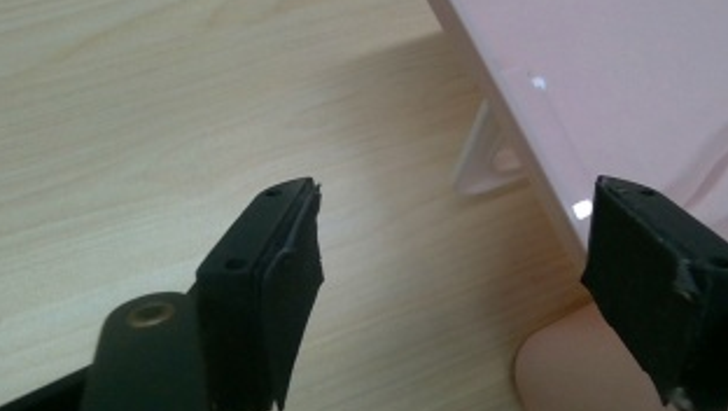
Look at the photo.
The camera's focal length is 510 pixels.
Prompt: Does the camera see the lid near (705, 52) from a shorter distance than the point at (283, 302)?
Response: no

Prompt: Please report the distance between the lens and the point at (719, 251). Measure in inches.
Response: It's 3 in away.

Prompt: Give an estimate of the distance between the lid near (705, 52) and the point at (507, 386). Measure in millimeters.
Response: Around 171 mm.

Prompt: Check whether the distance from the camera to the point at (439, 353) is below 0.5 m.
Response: yes

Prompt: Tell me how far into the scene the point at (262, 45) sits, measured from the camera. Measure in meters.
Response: Looks like 0.25 m.

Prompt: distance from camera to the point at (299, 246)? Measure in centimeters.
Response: Depth: 9 cm.

